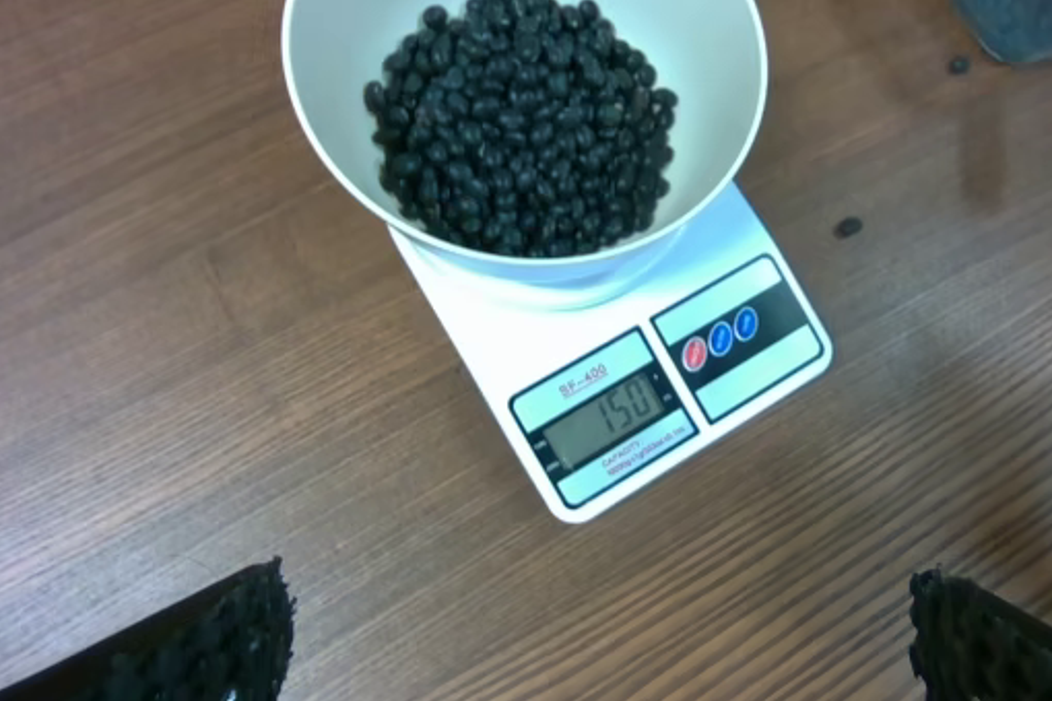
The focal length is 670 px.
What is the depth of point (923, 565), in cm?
31.7
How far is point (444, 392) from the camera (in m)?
0.305
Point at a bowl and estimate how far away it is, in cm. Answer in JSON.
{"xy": [700, 38], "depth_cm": 27.5}
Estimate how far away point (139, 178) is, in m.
0.307
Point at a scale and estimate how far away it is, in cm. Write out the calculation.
Pixel: (626, 378)
Edges: (479, 382), (760, 221)
Span in the image = sqrt((760 - 479)^2 + (382 - 221)^2) = 324 px
True span: about 15.0 cm
Depth = focal length * true span / span in the image = 670 * 15.0 / 324 = 31.0 cm
